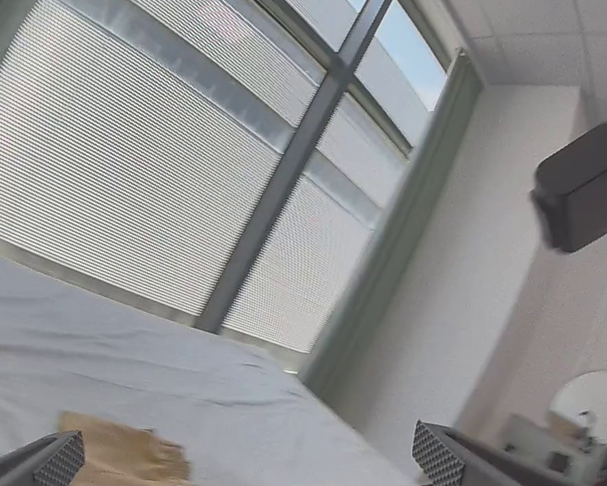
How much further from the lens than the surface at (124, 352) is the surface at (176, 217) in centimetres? 67
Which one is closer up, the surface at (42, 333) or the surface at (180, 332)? surface at (42, 333)
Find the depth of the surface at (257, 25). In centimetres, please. 166
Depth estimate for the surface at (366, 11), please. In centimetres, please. 207
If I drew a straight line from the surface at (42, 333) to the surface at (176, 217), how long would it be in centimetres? 94
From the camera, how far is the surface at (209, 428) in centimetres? 83
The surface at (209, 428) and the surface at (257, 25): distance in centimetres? 180
